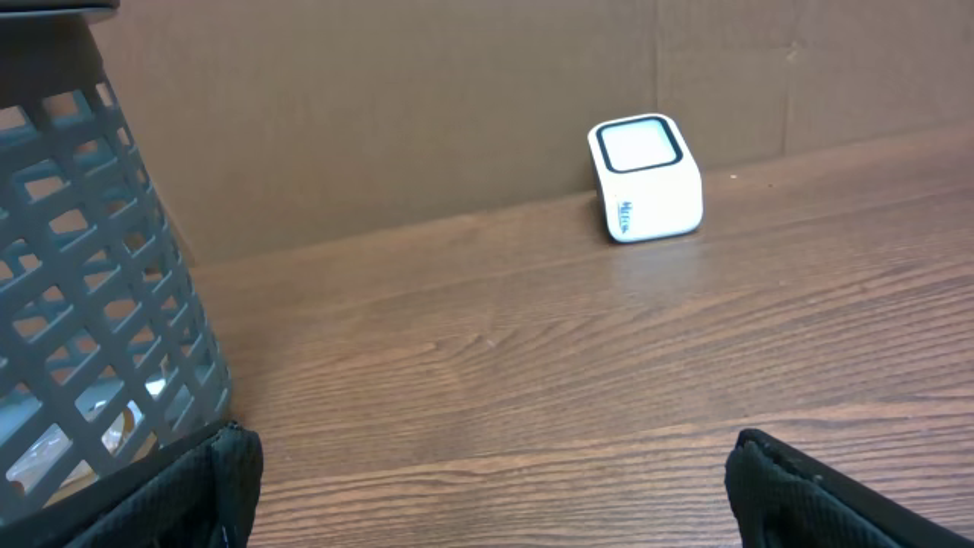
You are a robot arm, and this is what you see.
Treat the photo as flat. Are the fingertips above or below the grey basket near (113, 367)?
below
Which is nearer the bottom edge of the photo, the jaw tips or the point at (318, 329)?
the jaw tips
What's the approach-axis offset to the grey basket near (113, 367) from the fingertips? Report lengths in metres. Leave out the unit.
0.123
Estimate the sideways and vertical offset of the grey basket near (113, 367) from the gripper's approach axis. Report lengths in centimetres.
left: 18.2 and down: 7.3
